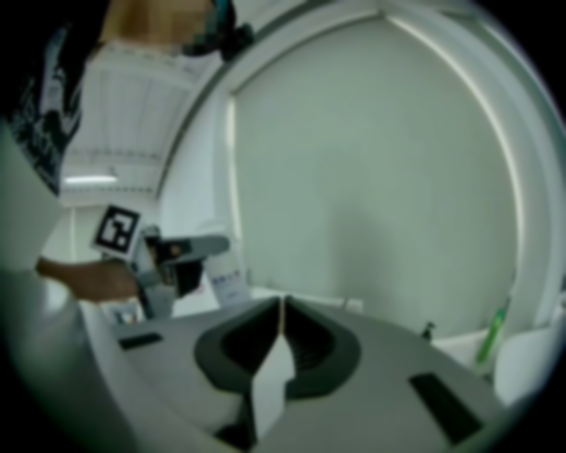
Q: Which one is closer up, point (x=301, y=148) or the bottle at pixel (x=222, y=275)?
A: bottle at pixel (x=222, y=275)
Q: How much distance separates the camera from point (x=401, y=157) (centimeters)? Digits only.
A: 38.5
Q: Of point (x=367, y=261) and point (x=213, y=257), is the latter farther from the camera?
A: No.
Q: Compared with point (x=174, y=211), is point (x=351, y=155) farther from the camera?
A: No.
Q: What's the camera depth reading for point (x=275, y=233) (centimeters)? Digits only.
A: 75.8
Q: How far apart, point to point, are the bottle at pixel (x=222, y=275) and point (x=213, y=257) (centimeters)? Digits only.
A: 3.1
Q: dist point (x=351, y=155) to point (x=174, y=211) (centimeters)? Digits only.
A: 207.8
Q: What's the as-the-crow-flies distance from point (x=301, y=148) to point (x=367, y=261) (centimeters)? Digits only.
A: 62.4
